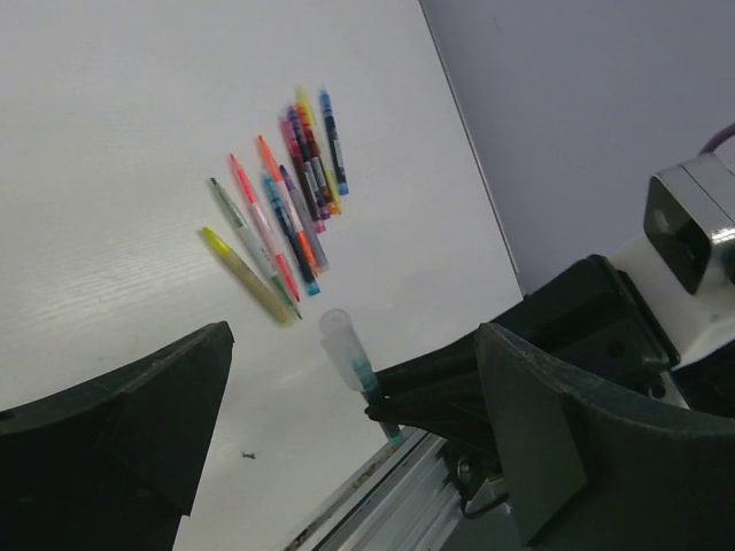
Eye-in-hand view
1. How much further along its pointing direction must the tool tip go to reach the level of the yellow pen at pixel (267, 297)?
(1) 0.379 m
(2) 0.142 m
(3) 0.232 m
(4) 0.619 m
2
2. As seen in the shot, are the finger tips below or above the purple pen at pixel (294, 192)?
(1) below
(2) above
1
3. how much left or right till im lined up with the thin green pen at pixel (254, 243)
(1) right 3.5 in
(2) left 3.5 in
2
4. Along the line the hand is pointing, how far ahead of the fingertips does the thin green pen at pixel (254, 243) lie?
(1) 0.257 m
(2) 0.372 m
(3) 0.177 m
3
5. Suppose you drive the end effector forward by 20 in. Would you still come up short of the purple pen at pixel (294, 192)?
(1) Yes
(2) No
2
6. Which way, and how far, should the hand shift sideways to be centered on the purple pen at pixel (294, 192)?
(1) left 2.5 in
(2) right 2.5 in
1
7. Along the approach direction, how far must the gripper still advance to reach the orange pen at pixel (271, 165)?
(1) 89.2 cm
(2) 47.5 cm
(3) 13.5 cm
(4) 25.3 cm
4
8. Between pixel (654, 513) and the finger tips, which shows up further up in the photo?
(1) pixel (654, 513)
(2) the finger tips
2
